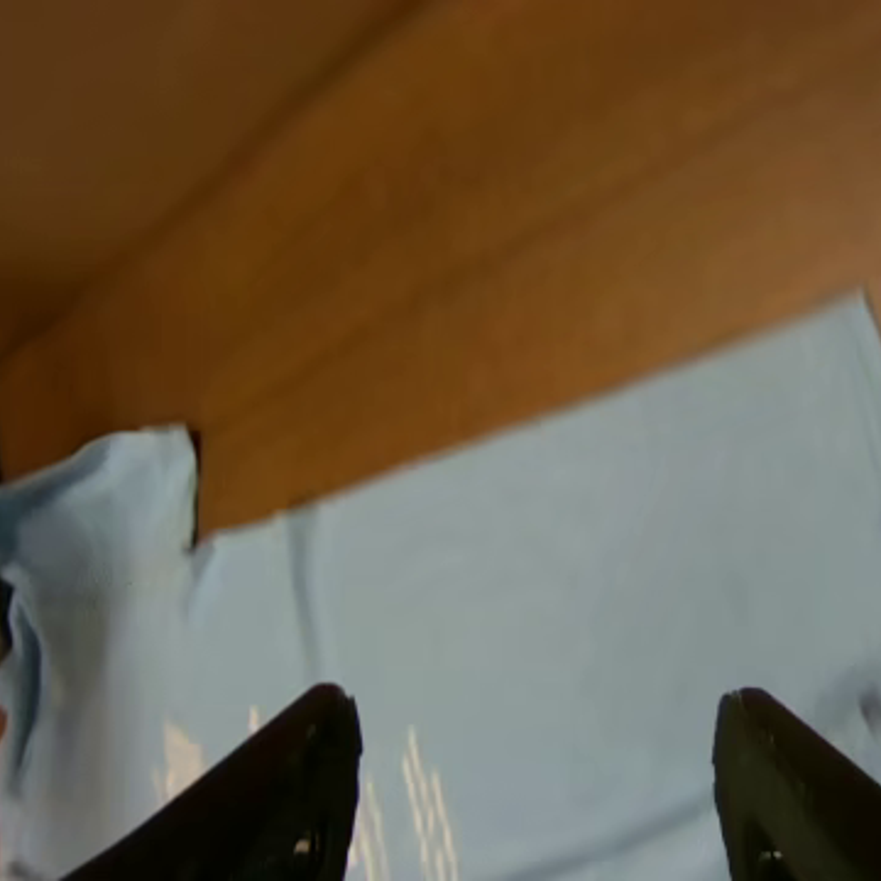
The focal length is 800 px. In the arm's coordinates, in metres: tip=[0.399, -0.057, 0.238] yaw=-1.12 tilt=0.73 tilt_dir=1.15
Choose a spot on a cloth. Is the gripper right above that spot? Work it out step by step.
Cloth: pixel (664, 551)
Where the gripper would land: (854, 587)
Error right in the image ~ -0.078 m
Error up in the image ~ 0.012 m
Image right, in the arm's axes = (cos(yaw), sin(yaw)) = (cos(-1.12), sin(-1.12)) = (0.436, -0.900)
Image up, in the arm's axes = (-sin(yaw), cos(yaw)) = (0.900, 0.436)
Move = error right * image right + error up * image up = -0.078 * (0.436, -0.900) + 0.012 * (0.900, 0.436) = (-0.023, 0.075) m
Goal = tip + move = (0.399, -0.057) + (-0.023, 0.075) = (0.376, 0.018) m
Length of the move = sqrt((-0.023)**2 + 0.075**2) = 0.078 m
Lined up (within 0.02 m)? 0.078 >= 0.02, so no
